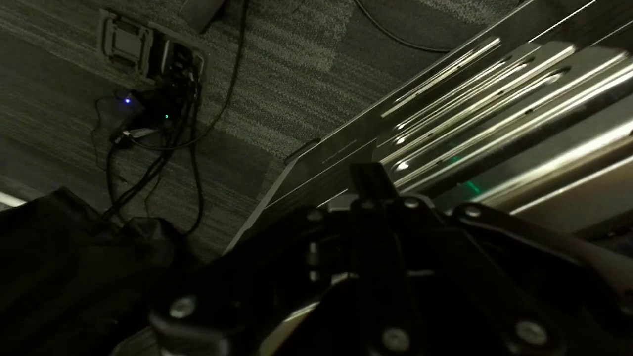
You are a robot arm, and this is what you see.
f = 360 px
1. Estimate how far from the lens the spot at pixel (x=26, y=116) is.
60.2 inches.
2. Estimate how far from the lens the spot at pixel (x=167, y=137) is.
56.2 inches.
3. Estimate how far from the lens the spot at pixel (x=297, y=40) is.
47.2 inches.
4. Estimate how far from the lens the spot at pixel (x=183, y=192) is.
59.4 inches.
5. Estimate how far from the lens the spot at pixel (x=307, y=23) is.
46.2 inches.
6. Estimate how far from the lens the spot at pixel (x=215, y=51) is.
50.5 inches.
